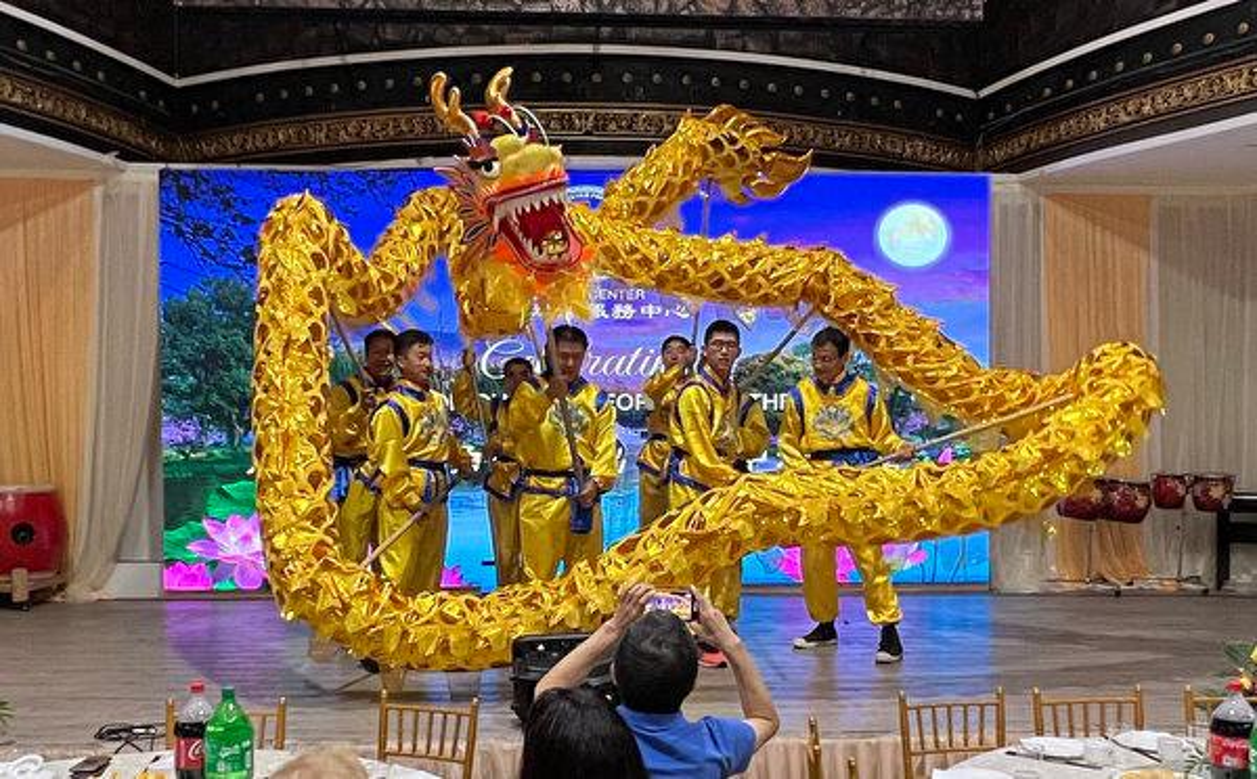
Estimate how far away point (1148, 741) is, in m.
3.285
